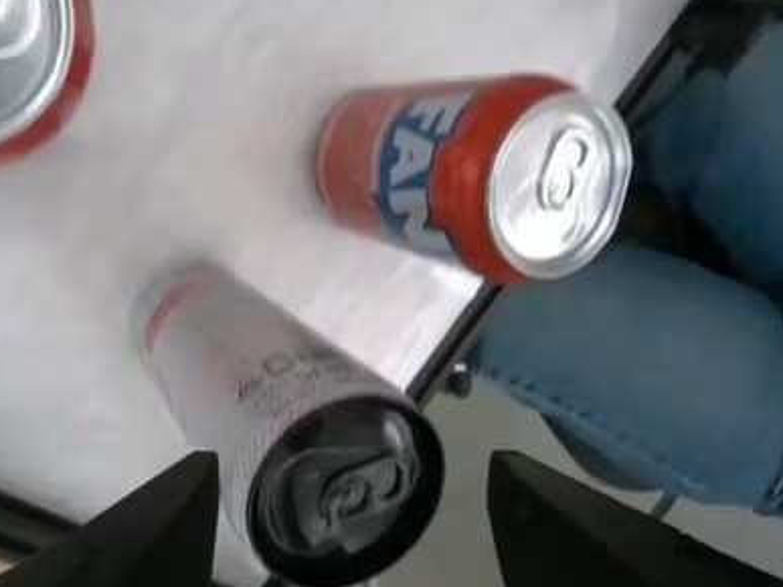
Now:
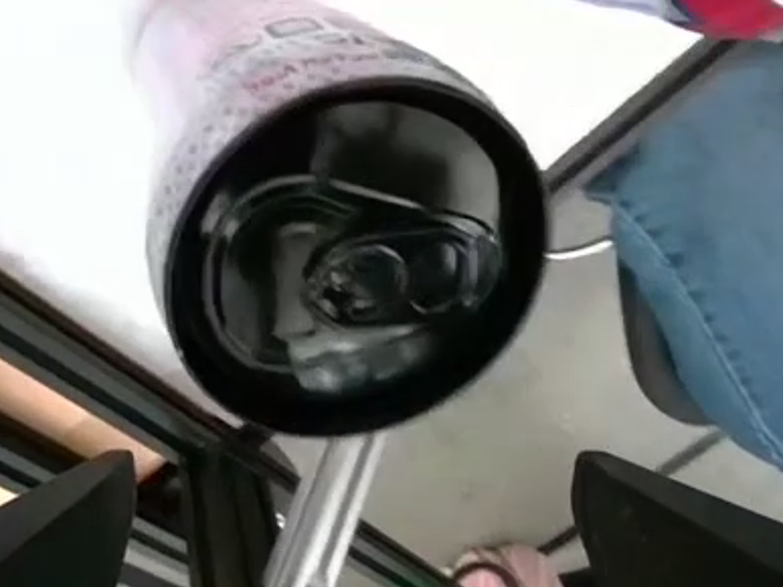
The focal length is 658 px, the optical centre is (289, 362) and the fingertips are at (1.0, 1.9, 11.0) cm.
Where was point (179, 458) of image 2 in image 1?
out of view
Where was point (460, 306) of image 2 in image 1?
[402, 494]
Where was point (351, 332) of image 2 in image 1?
[347, 522]
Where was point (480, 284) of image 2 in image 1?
[410, 480]
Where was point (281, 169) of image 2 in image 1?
[297, 449]
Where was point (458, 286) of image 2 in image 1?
[399, 484]
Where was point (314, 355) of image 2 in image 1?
[329, 541]
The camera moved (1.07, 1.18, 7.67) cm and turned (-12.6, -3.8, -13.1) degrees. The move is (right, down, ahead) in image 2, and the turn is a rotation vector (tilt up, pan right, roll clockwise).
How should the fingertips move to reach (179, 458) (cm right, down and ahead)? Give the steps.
Same point in image 1: out of view, so can't triangulate
Depth by eye ≈ 28.5 cm
Right of the camera = (x - centre x) × depth / focal length = (179 - 289) × 28.5 / 658 = -4.8 cm
Down from the camera = (y - centre y) × depth / focal length = (458 - 362) × 28.5 / 658 = 4.2 cm
From the fingertips = (right, down, depth) - fingertips = (-4.8, 4.2, 28.5) - (1.0, 1.9, 11.0) = (-5.8, 2.3, 17.5) cm
Would closing now pinch that exact spot? no
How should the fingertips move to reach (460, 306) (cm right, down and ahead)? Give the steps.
Same point in image 1: (402, 494)
Lens distortion: small
With the camera's turn undone = (402, 494) rotated by (12.6, 3.8, 13.1) degrees = (428, 376)
Shift in y = 376 - 306 = 70 px
Pixels from centre = 376 - 362 = 14 px
Depth = (focal length × move down - pixels from centre × move ahead) / shift = (658 × 1.18 - 14 × 7.67) / 70 = (776.44 - 107.38) / 70 = 669.06 / 70 = 9.6 cm
Right of the camera = (x - centre x) × depth / focal length = (460 - 289) × 9.6 / 658 = 2.5 cm
Down from the camera = (y - centre y) × depth / focal length = (306 - 362) × 9.6 / 658 = -0.8 cm
From the fingertips = (right, down, depth) - fingertips = (2.5, -0.8, 9.6) - (1.0, 1.9, 11.0) = (1.5, -2.7, -1.4) cm
Would closing now pinch that exact spot? no
